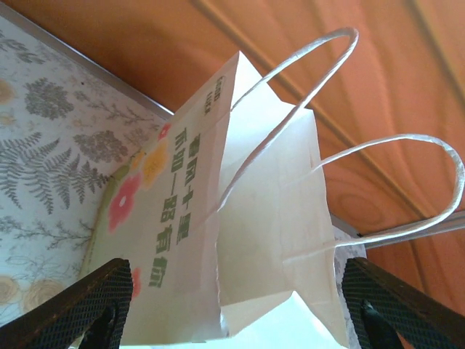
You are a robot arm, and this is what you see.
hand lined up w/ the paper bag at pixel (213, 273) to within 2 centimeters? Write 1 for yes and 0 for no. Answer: 0
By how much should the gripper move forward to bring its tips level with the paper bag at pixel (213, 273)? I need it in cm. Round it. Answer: Around 3 centimeters to go.
